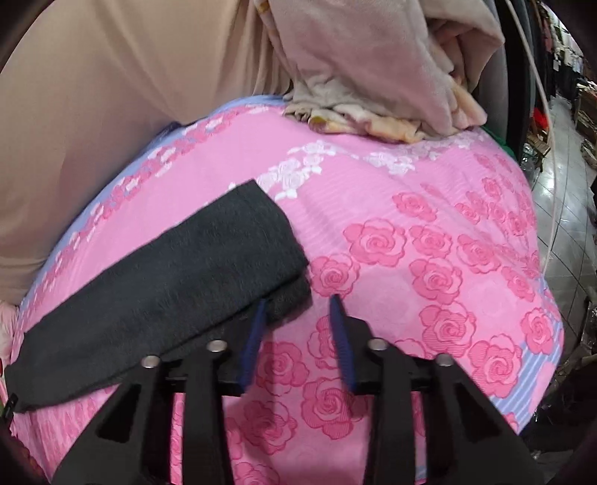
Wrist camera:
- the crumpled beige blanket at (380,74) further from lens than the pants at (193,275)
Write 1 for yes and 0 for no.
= 1
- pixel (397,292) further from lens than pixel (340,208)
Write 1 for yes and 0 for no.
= 0
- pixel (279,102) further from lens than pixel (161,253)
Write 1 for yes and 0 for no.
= 1
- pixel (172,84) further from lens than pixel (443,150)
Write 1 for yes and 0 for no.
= 1
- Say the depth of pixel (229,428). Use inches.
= 3.8
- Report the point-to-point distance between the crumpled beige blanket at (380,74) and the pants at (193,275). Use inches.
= 12.7
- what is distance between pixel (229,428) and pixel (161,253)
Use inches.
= 6.1
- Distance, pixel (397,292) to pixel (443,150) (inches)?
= 10.4
